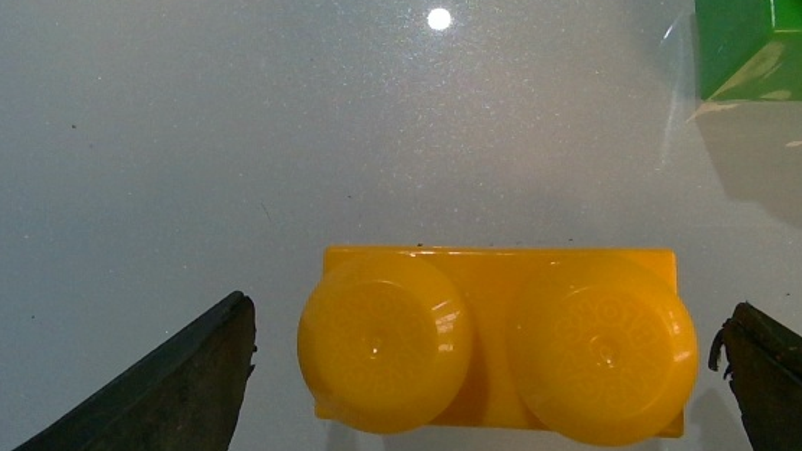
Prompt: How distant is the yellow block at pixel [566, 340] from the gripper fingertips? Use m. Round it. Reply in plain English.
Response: Distance from the claw tips to the yellow block at pixel [566, 340] is estimated at 0.03 metres.

